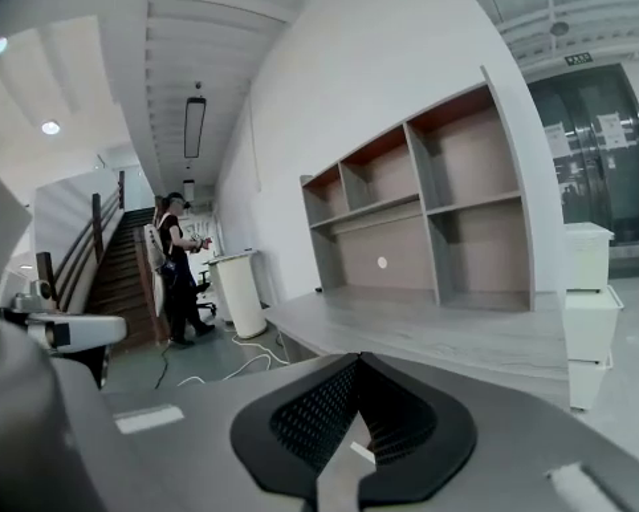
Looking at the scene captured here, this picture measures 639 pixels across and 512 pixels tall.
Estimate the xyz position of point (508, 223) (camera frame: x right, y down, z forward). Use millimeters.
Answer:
(510, -93, 392)

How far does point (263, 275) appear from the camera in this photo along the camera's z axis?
2340 millimetres

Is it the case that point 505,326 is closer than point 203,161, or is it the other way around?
point 505,326

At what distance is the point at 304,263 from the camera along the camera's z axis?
142.8cm

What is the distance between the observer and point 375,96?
2.198ft

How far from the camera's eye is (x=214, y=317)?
2.795 m

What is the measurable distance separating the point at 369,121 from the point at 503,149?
1.791 feet

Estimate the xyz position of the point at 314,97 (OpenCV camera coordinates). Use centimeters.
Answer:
(-6.3, -90.9, 98.7)

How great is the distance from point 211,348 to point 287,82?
2.237 metres

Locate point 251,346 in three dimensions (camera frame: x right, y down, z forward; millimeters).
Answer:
(-576, 733, 1561)

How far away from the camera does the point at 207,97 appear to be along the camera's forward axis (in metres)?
1.905

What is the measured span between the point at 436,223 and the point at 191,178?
15.768 feet

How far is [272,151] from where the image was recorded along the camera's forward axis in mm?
1551

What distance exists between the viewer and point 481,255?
47.4 centimetres

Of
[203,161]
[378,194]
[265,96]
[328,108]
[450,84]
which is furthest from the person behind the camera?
[203,161]

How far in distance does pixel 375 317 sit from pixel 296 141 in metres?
1.197

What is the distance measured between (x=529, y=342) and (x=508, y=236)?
1.066ft

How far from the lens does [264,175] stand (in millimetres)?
1762

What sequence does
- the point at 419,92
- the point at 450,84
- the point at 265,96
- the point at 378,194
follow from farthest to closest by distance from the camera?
the point at 265,96
the point at 378,194
the point at 419,92
the point at 450,84

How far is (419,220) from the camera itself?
0.636 metres

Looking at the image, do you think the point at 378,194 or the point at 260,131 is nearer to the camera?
the point at 378,194

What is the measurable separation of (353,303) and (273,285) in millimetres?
1494

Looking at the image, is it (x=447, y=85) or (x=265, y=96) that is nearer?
(x=447, y=85)
